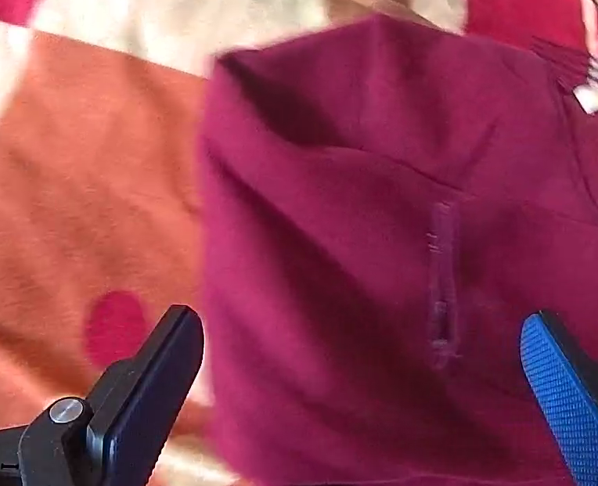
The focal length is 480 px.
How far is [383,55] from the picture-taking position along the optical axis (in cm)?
19.3

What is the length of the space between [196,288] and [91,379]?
0.06 metres

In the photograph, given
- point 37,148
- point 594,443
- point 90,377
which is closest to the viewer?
point 594,443

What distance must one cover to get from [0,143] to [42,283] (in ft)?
0.22

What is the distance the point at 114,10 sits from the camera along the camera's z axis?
0.20 m

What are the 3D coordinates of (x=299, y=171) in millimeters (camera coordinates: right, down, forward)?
(0, -26, 177)

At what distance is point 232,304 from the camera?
0.536 ft

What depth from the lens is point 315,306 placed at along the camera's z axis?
16.9 centimetres

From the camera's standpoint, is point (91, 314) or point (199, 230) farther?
point (199, 230)

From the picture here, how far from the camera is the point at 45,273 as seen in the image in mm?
174

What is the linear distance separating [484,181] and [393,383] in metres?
0.10

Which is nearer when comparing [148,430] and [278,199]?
[148,430]

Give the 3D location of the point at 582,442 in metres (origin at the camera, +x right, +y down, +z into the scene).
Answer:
(0.051, 0.039, 0.073)

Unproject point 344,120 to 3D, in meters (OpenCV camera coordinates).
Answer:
(0.019, -0.051, 0.194)

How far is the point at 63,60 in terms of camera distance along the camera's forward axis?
0.19 m

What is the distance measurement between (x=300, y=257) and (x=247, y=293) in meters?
0.02

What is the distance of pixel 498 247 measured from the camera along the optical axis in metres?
0.19

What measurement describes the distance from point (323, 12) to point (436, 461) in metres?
0.21

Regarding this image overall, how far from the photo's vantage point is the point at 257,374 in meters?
0.16

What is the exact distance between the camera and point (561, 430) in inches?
3.24

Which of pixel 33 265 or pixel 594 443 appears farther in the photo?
pixel 33 265

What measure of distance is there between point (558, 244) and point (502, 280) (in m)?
0.04

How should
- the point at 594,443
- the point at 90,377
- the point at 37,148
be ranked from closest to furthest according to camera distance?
1. the point at 594,443
2. the point at 90,377
3. the point at 37,148
